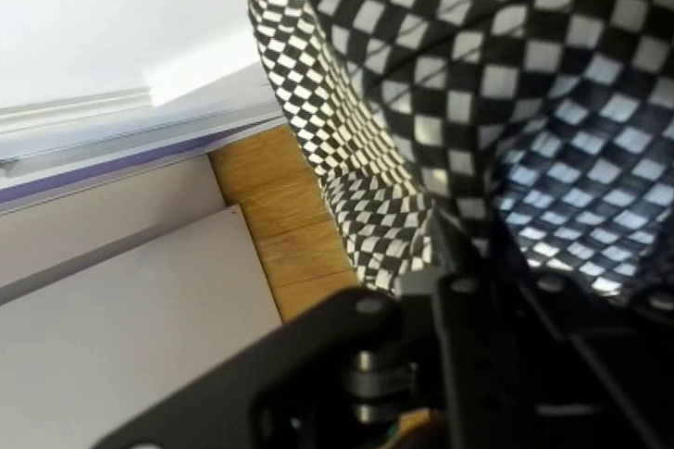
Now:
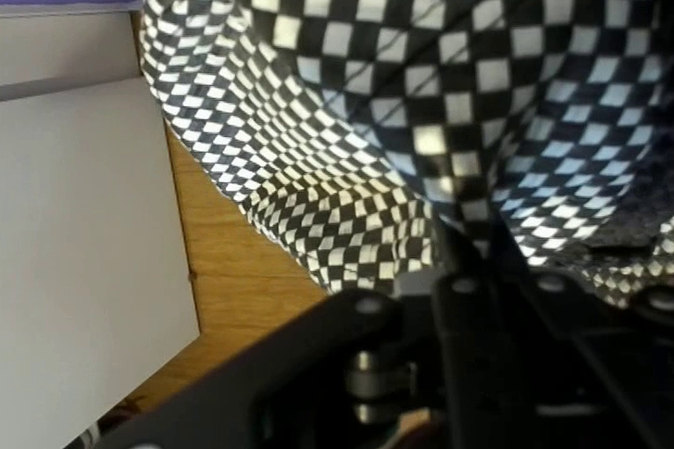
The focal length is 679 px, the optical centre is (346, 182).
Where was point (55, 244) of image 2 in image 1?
[175, 376]
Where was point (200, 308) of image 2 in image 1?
hidden
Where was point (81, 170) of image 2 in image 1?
[187, 304]
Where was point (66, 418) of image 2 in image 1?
out of view
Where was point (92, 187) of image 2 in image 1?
[199, 317]
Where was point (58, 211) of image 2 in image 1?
[174, 345]
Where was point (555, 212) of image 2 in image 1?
hidden
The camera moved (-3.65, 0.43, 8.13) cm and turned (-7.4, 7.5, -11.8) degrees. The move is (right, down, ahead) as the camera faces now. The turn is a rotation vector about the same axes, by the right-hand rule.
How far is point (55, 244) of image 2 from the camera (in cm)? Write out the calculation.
In image 1: (175, 376)
Lens distortion: small
Without the rotation = (175, 376) rotated by (7.4, -7.5, 11.8) degrees = (54, 243)
Parallax in x = 54 - 55 = -1 px, too small to triangulate
Estimated depth ≈ 133.0 cm
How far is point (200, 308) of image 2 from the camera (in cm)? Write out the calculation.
In image 1: hidden, so can't triangulate
Estimated depth ≈ 179.9 cm
